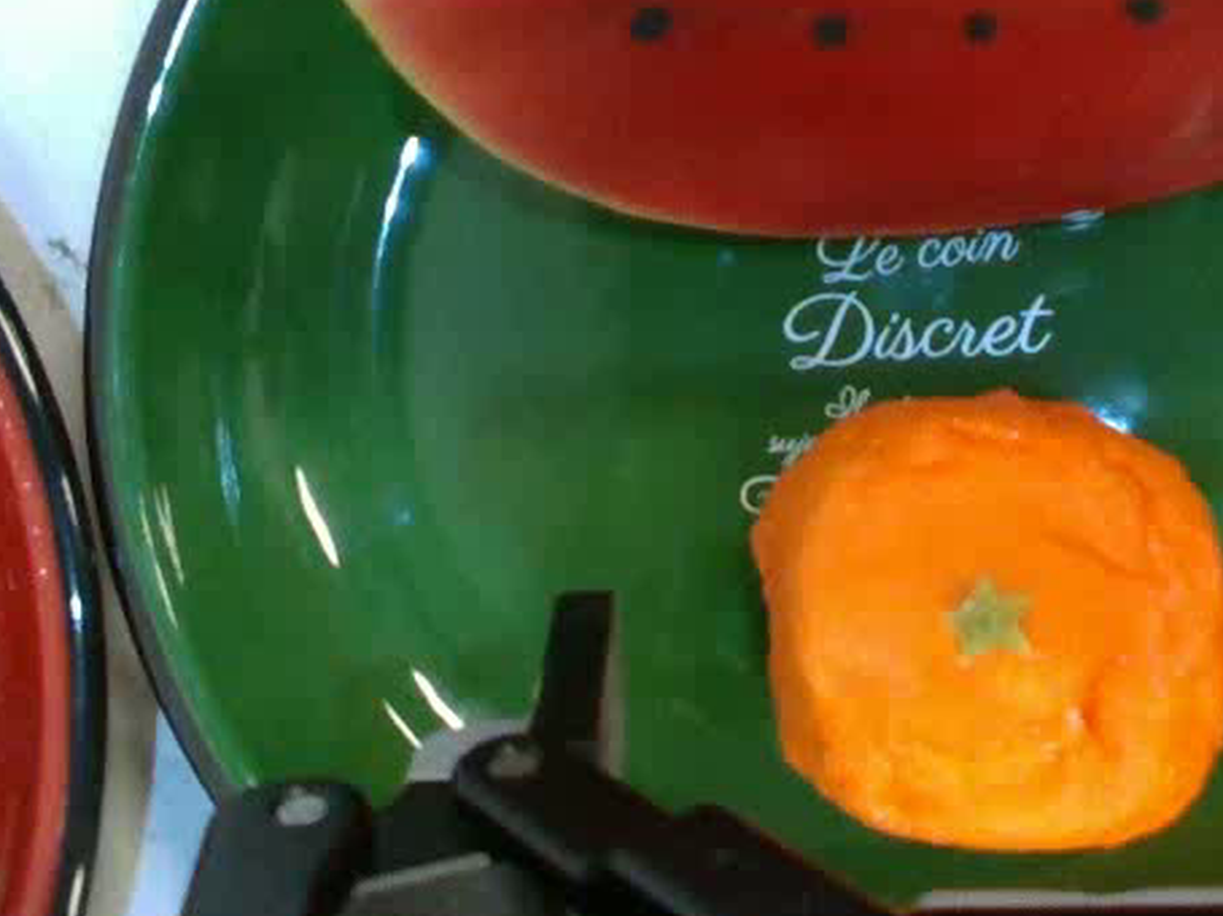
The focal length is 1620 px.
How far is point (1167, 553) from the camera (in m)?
0.194
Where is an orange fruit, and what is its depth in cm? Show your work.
Location: (992, 569)
Opposite edges: (974, 399), (1019, 850)
Apparent size = sqrt((1019 - 974)^2 + (850 - 399)^2) = 453 px
Real size: about 5.4 cm
Depth = focal length * real size / apparent size = 1620 * 5.4 / 453 = 19.3 cm
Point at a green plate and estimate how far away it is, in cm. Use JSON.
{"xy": [413, 394], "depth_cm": 25.1}
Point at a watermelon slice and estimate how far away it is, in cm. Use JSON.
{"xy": [1100, 1], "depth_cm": 17.8}
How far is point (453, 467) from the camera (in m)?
0.250
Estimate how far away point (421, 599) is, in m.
0.248
